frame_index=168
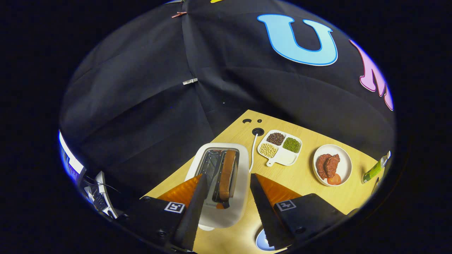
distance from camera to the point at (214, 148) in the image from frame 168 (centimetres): 27.4
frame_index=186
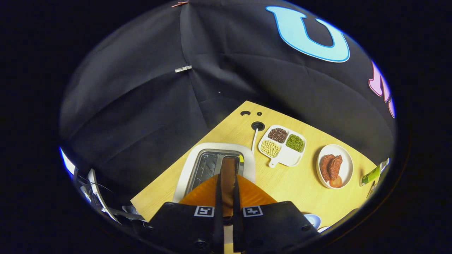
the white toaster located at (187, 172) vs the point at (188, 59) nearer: white toaster located at (187, 172)
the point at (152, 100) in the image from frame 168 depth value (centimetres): 58.6
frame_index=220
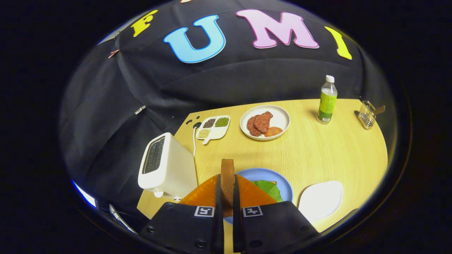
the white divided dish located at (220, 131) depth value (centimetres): 50.3
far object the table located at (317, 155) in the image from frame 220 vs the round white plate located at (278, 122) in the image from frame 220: round white plate
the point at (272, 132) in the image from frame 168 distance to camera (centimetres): 48.6
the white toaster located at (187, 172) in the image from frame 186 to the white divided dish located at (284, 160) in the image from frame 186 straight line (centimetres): 29.1
